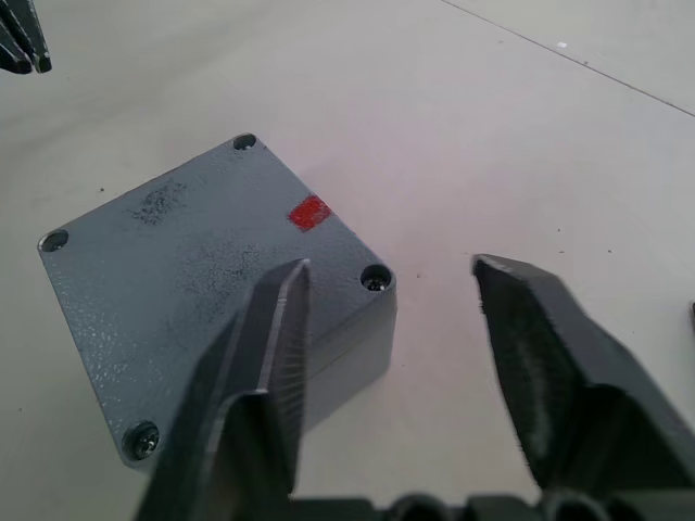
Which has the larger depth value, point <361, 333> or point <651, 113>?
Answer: point <651, 113>
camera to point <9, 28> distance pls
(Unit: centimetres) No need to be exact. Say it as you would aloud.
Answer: fourteen centimetres
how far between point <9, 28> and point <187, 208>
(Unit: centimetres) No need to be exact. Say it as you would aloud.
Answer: nine centimetres
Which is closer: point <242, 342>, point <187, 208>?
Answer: point <242, 342>
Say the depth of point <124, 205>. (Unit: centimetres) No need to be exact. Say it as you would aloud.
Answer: thirteen centimetres
